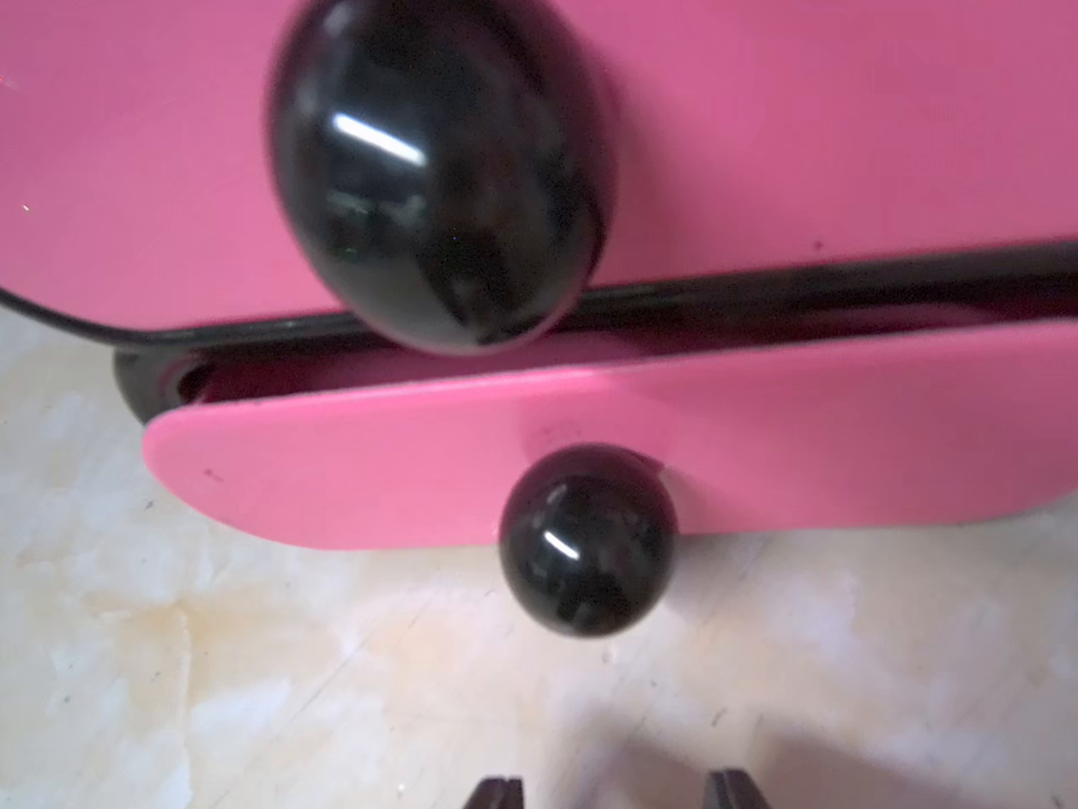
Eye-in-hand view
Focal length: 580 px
Operator: Find the true width of the bottom knob. (in mm) No need to be exact.
Robot: 28 millimetres.
